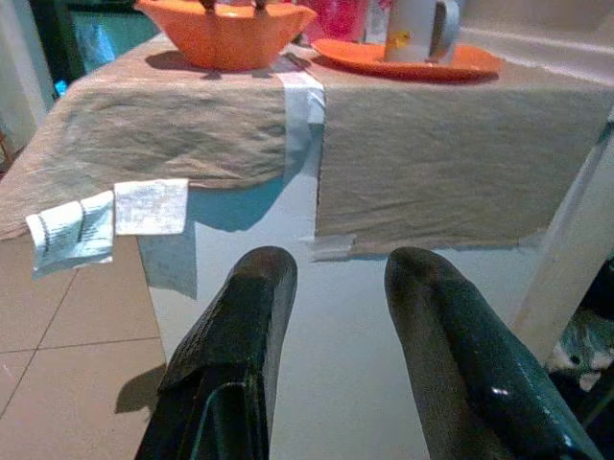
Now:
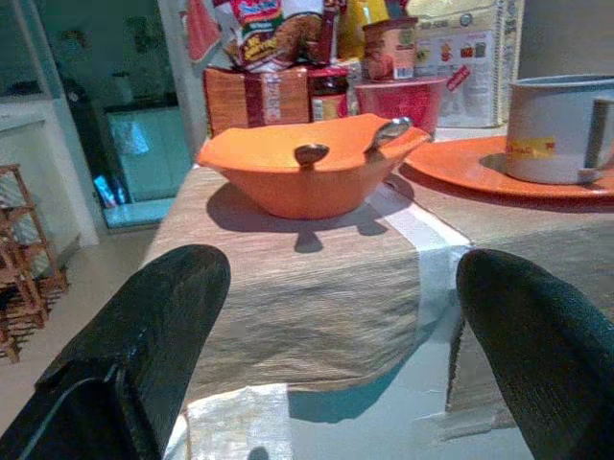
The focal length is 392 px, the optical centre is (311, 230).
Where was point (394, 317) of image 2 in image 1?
[267, 135]
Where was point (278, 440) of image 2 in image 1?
[177, 217]
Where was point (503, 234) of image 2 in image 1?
[348, 85]
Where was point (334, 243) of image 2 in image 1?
[230, 79]
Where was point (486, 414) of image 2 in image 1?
[344, 242]
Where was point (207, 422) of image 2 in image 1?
[129, 199]
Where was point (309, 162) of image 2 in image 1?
[210, 6]
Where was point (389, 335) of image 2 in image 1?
[263, 149]
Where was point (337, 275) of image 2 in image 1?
[224, 93]
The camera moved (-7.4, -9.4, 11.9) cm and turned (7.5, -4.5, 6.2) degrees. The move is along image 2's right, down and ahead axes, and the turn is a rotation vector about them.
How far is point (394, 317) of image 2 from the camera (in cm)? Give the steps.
Match in image 1: (267, 135)
Lens distortion: small
Corrected for the turn = (267, 135) rotated by (-7.5, 4.5, -6.2) degrees = (292, 192)
Parallax in y = 192 - 317 = -125 px
Pixels from centre = 192 - 230 = -38 px
Depth = (focal length * move down - pixels from centre * move ahead) / parallax = (392 * (-9.4) - (-38) * 11.9) / (-125) = (-3684.8 - (-452.2)) / (-125) = -3232.6 / (-125) = 25.9 cm
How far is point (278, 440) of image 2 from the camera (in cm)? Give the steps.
Match in image 1: (177, 217)
Lens distortion: small
Corrected for the turn = (177, 217) rotated by (-7.5, 4.5, -6.2) degrees = (212, 281)
Parallax in y = 281 - 440 = -159 px
Pixels from centre = 281 - 230 = 51 px
Depth = (focal length * move down - pixels from centre * move ahead) / parallax = (392 * (-9.4) - 51 * 11.9) / (-159) = (-3684.8 - 606.9) / (-159) = -4291.7 / (-159) = 27.0 cm
